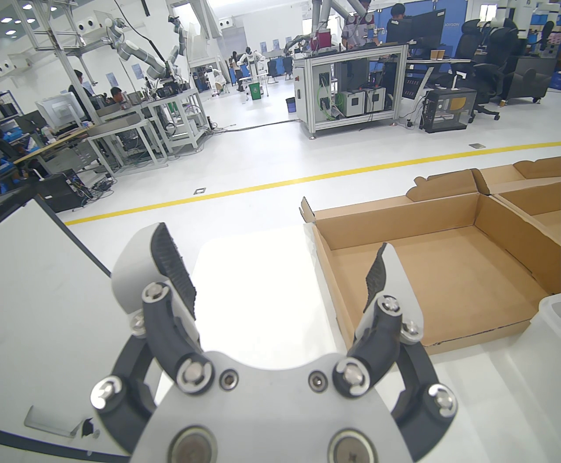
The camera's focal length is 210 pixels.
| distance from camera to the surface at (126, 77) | 4.01 m |
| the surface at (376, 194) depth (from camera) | 1.73 m |
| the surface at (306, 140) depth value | 2.89 m |
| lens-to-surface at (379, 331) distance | 0.07 m |
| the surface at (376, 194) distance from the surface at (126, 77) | 5.30 m |
